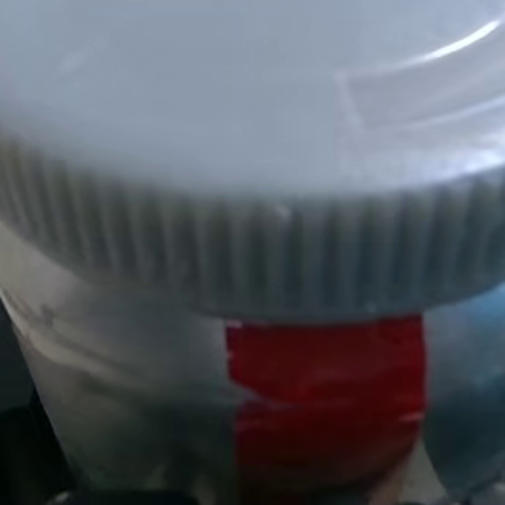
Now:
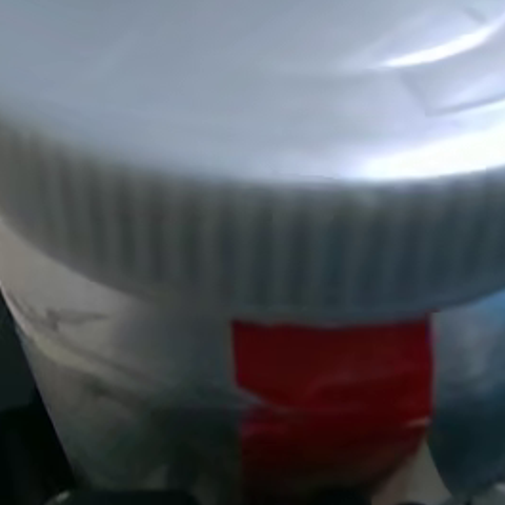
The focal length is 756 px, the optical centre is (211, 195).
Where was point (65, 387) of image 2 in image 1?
on the gripper
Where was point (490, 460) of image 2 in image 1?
on the gripper
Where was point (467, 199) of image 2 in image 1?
on the gripper
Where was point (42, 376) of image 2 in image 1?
on the gripper
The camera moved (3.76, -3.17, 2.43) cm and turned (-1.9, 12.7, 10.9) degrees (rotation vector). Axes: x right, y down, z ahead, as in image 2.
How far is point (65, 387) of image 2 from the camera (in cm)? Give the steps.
In image 1: it moves with the camera, so can't triangulate
Estimated depth ≈ 7.3 cm
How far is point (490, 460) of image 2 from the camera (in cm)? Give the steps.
In image 1: it moves with the camera, so can't triangulate
Estimated depth ≈ 7.5 cm
